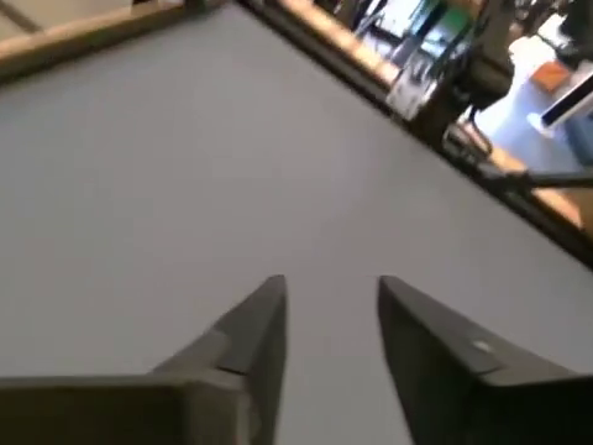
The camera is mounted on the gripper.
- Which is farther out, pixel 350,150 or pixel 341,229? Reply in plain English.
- Between pixel 350,150 and pixel 341,229, the greater distance from the camera belongs to pixel 350,150.
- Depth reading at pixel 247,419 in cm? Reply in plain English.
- Measured from the camera, pixel 247,419 is 6.1 cm away.
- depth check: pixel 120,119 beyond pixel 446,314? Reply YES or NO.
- YES
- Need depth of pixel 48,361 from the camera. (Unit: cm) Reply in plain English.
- Relative to the camera, pixel 48,361 sits at a depth of 24.1 cm.
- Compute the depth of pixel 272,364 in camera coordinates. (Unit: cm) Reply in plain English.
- Pixel 272,364 appears at a camera distance of 8.1 cm.
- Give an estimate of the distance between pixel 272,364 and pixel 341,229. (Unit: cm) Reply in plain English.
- Going straight from pixel 272,364 to pixel 341,229 covers 37.1 cm.
